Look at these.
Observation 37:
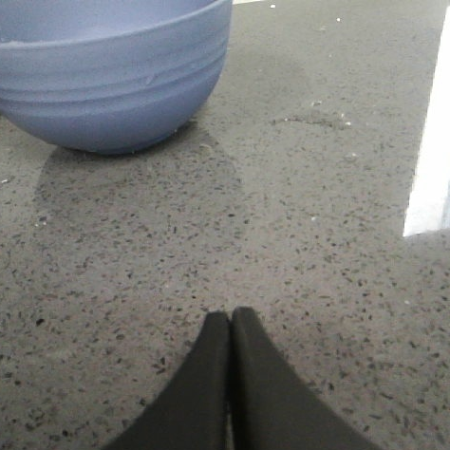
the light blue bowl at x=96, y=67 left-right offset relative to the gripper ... 57 mm left
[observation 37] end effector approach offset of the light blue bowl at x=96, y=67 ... 110 mm
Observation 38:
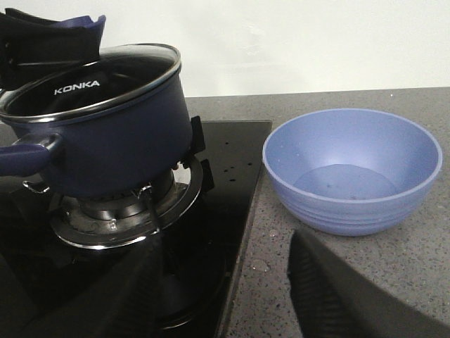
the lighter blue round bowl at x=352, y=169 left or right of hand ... right
